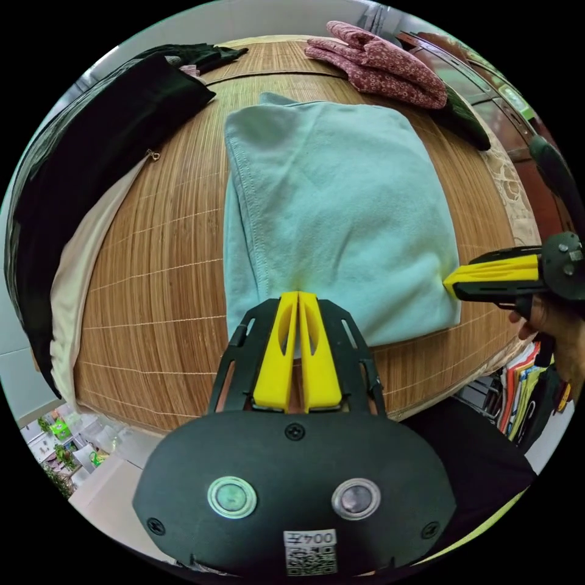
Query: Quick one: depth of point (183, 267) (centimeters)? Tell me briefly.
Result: It's roughly 19 centimetres from the lens.
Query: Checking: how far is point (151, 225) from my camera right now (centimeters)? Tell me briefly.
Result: Roughly 18 centimetres.
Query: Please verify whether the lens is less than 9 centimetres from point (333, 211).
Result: No
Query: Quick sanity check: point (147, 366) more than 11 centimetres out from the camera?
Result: Yes
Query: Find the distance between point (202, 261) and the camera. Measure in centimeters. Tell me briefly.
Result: Around 19 centimetres.
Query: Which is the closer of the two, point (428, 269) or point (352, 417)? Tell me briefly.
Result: Point (352, 417), it seems.
